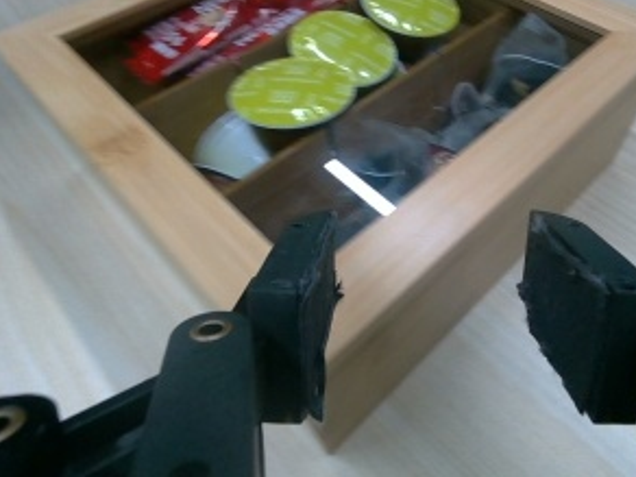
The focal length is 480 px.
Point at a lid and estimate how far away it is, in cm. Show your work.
Pixel: (336, 35)
Opposite edges: (300, 22), (392, 66)
Span in pixels = sqrt((392 - 300)^2 + (66 - 22)^2) = 102 px
True span: about 5.3 cm
Distance from the camera = focal length * true span / span in pixels = 480 * 5.3 / 102 = 24.9 cm
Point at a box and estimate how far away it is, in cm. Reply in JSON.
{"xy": [425, 258], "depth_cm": 14.6}
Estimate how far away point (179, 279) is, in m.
0.24
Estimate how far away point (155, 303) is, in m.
0.23
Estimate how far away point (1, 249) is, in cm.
25.2
